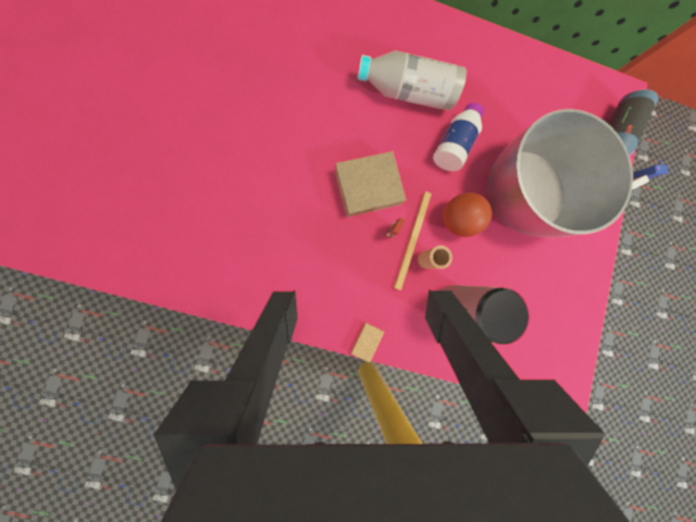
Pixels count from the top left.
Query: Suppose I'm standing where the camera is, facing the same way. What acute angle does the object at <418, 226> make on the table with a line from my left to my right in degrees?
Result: 71
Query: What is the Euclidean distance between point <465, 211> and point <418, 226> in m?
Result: 0.073
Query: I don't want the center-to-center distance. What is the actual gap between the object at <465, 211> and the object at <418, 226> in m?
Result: 0.026
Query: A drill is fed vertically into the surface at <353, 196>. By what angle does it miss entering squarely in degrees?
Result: 0
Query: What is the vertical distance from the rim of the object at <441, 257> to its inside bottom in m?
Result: 0.042
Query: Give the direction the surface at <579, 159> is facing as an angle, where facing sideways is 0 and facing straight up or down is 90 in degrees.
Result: 12
